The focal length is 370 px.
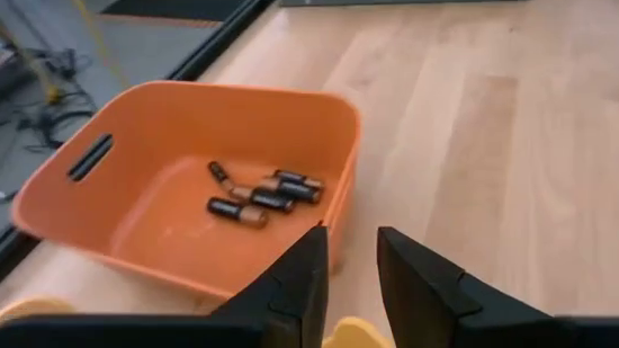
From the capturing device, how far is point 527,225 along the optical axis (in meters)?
0.242

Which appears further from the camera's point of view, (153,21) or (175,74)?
(153,21)

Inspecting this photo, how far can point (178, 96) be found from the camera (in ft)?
0.958

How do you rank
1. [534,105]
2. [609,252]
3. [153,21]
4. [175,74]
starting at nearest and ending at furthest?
[609,252] → [534,105] → [175,74] → [153,21]

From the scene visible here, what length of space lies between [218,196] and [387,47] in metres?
0.260

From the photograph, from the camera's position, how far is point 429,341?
0.069 m

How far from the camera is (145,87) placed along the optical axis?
0.286 metres

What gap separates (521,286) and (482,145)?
124 millimetres

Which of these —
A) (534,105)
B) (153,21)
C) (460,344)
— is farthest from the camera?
(153,21)

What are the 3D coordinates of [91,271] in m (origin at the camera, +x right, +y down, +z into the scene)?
(-0.165, 0.074, 0.280)

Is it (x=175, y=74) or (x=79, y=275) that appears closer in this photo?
(x=79, y=275)

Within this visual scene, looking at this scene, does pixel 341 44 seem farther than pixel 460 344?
Yes

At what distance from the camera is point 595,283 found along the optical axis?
20.9 cm

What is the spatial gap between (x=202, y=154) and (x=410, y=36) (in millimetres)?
277

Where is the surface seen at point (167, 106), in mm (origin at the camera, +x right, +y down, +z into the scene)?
(-114, -54, 297)

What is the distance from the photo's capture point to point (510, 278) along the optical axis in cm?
22.0

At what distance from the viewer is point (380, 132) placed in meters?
0.329

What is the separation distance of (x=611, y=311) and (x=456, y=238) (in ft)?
0.303

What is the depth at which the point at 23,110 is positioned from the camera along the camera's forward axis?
214.8 cm

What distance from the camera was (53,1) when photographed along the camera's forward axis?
327.1 centimetres

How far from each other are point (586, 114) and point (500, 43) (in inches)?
5.10

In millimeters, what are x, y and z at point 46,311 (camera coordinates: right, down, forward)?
(-127, 67, 178)

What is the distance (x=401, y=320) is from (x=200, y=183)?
26.3 centimetres
